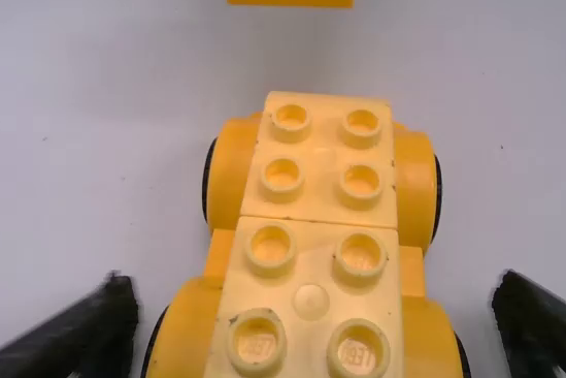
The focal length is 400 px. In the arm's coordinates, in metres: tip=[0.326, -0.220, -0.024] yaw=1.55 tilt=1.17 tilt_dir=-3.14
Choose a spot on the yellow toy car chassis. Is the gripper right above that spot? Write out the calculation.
Yellow toy car chassis: pixel (417, 345)
Where the gripper would land: (307, 299)
Gap right in the image: about 0.020 m
Gap up in the image: about -0.015 m
Image right, in the arm's axes = (cos(yaw), sin(yaw)) = (cos(1.55), sin(1.55)) = (0.021, 1.000)
Image up, in the arm's axes = (-sin(yaw), cos(yaw)) = (-1.000, 0.021)
Move = gap right * image right + gap up * image up = 0.020 * (0.021, 1.000) + (-0.015) * (-1.000, 0.021) = (0.015, 0.020) m
Goal = tip + move = (0.326, -0.220) + (0.015, 0.020) = (0.341, -0.200) m
Distance to move = sqrt(0.015^2 + 0.020^2) = 0.025 m
Lined up (within 0.02 m)? 0.025 >= 0.02, so no
